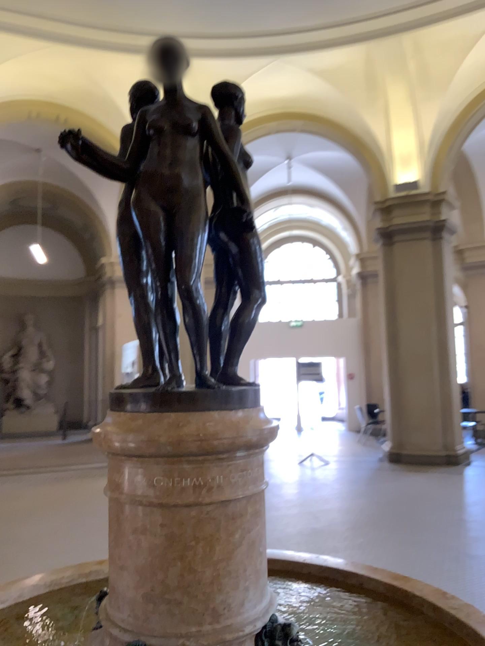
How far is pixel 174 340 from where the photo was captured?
1.46 meters

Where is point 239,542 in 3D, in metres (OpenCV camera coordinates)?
(-0.01, 0.58, 1.41)

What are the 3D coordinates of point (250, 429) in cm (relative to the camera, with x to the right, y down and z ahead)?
(2, 28, 141)

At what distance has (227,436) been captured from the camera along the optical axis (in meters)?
1.37

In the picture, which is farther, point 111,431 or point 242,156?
point 242,156

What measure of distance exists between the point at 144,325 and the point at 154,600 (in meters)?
0.72

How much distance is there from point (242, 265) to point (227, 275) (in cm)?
10

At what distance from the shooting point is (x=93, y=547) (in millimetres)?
2973

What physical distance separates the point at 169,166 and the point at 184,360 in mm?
522

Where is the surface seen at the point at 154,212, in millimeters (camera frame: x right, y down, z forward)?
(-239, -292, 1451)

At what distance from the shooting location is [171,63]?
149 cm

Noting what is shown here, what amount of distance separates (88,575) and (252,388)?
1284 millimetres

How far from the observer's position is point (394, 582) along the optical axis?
2025 millimetres

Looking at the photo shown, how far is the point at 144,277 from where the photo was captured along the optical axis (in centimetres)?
151

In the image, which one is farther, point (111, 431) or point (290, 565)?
point (290, 565)

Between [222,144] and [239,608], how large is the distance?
1264mm

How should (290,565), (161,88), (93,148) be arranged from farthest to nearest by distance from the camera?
(290,565) → (161,88) → (93,148)

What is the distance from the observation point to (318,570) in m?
2.26

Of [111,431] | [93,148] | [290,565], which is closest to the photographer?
[111,431]

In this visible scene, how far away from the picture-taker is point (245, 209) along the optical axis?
61.3 inches

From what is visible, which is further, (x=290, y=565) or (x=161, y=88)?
(x=290, y=565)

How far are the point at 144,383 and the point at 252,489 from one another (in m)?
0.42

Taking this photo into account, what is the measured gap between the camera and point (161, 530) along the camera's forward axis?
1354 millimetres
